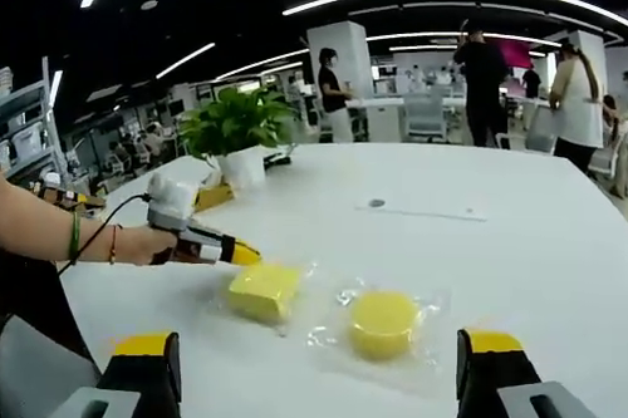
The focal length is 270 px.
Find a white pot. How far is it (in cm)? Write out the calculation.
Location: (243, 170)
Opposite edges: (224, 174), (263, 163)
Size in pixels = √((263 − 224)² + (174 − 163)²) = 41 px
Real size ≈ 12.8 cm
Depth = focal length × real size / size in pixels = 270 × 12.8 / 41 = 84.3 cm
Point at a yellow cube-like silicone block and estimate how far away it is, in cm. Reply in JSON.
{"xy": [261, 291], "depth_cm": 32.8}
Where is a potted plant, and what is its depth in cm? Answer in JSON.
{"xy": [229, 129], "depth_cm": 63.1}
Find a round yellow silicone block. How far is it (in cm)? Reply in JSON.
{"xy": [384, 316], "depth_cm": 26.4}
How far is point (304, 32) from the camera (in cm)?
460.7
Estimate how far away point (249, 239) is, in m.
0.537
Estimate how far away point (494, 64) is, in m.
1.809
